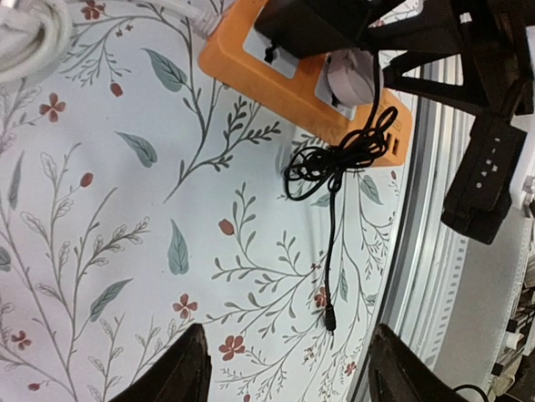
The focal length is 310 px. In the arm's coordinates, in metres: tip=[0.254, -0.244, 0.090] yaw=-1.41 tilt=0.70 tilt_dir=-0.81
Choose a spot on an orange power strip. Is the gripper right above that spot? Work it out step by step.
Orange power strip: pixel (225, 61)
Spot straight below the gripper: (197, 263)
Offset right in the image ~ 0.009 m
Offset up in the image ~ 0.110 m
Image right, in the arm's axes = (cos(yaw), sin(yaw)) = (cos(-1.41), sin(-1.41)) = (0.160, -0.987)
Image up, in the arm's axes = (-sin(yaw), cos(yaw)) = (0.987, 0.160)
Move = offset right * image right + offset up * image up = 0.009 * (0.160, -0.987) + 0.110 * (0.987, 0.160) = (0.110, 0.009) m
New position = tip + move = (0.254, -0.244) + (0.110, 0.009) = (0.364, -0.235) m
Length of the move = sqrt(0.110**2 + 0.009**2) = 0.110 m
Lined up (within 0.02 m)? 0.110 >= 0.02, so no
